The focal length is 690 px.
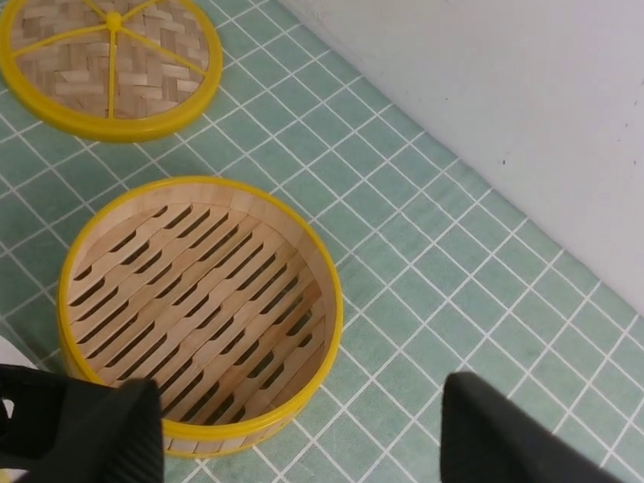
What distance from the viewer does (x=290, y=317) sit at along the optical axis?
0.59m

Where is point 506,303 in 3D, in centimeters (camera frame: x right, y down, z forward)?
(18.0, 6.1, 69.2)

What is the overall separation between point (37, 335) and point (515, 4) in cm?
50.3

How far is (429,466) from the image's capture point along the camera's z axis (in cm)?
58.3

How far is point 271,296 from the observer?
0.59 metres

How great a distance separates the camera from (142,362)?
53.5 centimetres

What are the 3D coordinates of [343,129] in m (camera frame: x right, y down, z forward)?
(0.023, -0.121, 0.753)

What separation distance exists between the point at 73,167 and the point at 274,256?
210mm

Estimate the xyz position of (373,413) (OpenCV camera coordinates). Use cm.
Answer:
(4.4, 14.7, 59.3)

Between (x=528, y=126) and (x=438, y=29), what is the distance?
13.2 cm

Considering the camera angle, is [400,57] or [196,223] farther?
[400,57]

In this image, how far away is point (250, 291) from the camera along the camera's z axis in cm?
59.0

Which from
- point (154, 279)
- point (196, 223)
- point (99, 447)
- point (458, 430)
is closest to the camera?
point (99, 447)

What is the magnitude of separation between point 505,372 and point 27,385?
0.45 metres

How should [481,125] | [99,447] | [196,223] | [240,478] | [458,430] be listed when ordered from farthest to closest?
[481,125] > [196,223] > [240,478] > [458,430] > [99,447]

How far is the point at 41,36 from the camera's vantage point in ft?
2.21

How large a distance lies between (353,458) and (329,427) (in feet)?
0.10

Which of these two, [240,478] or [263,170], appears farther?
[263,170]

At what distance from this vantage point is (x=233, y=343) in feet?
1.85

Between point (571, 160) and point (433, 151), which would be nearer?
point (571, 160)

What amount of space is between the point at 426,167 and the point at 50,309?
41.4 centimetres

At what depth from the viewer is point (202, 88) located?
705mm

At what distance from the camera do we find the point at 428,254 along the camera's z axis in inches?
27.42
